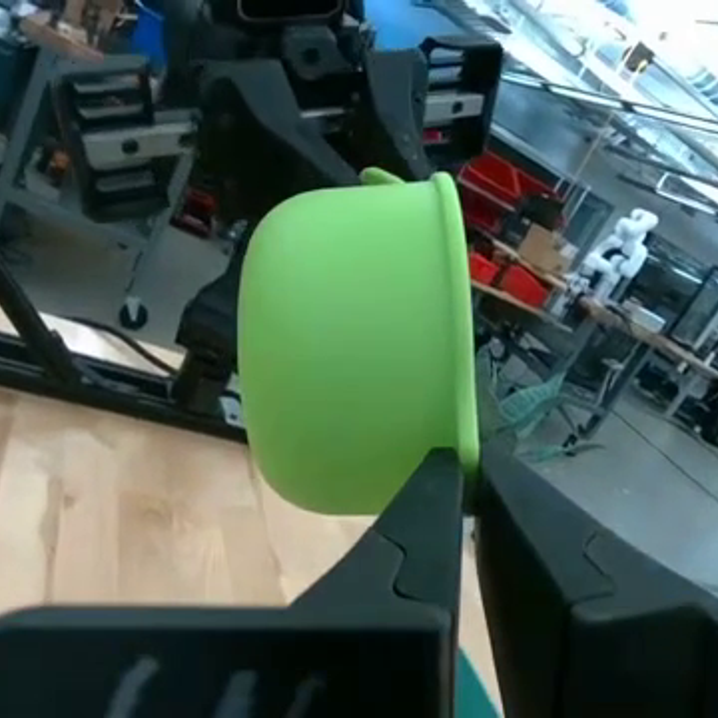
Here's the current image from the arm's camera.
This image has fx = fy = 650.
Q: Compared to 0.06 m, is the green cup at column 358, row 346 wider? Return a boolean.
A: False
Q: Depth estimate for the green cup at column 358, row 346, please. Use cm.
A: Around 10.9 cm.
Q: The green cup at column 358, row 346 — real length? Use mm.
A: I'd guess 62 mm.
